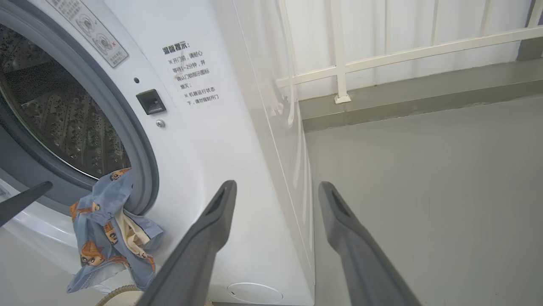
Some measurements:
Looking at this photo, what's the depth of the spot at pixel (167, 228)?
29.1 centimetres.
Looking at this photo, what's the depth of the white railing located at (340, 63)?
71.9 centimetres.
Looking at this photo, what's the depth of the machine located at (238, 127)?
15.8 centimetres.
